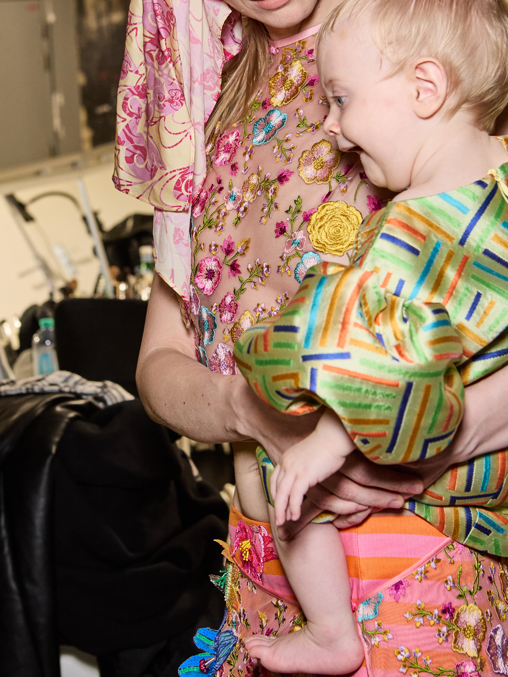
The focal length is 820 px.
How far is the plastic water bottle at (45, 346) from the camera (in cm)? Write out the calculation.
Opposite edges: (42, 317), (46, 374)
True span ≈ 25.5 cm
Span in the image = √((46 - 42)² + (374 - 317)²) = 57 px
Depth = focal length · true span / span in the image = 820 · 25.5 / 57 = 366.8 cm
